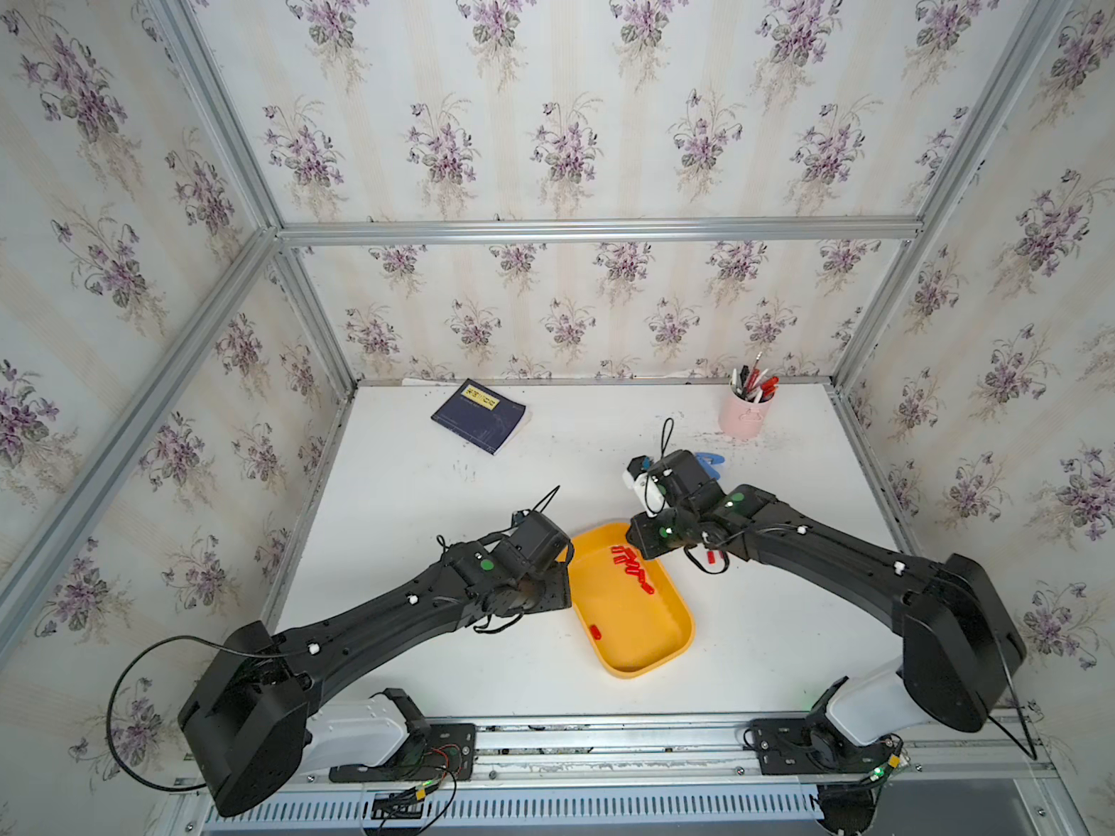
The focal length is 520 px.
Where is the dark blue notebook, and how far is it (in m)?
(491, 420), 1.141 m
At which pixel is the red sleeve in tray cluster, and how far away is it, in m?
(623, 555), 0.944 m
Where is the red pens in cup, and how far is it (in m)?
(753, 383), 1.086 m
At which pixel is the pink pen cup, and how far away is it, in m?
(739, 420), 1.076 m
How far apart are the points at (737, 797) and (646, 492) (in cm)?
43.6
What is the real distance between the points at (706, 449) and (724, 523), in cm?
52.0
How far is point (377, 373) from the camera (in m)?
1.248
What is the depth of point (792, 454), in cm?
110.6
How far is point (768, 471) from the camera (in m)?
1.077
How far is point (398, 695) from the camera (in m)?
0.674
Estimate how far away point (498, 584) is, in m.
0.569
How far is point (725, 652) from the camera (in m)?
0.848
